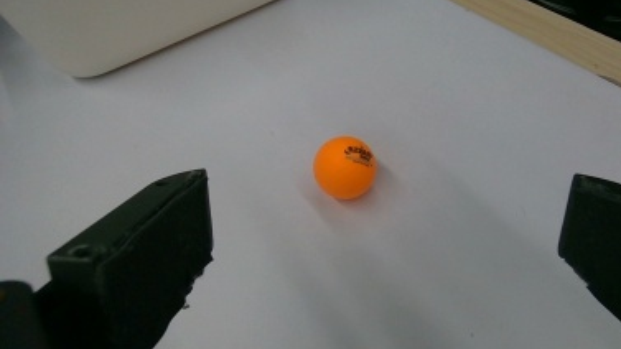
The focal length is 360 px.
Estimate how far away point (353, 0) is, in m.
0.384
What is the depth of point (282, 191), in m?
0.244
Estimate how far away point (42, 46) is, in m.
0.280
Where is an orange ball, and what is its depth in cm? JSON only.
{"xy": [345, 167], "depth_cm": 21.1}
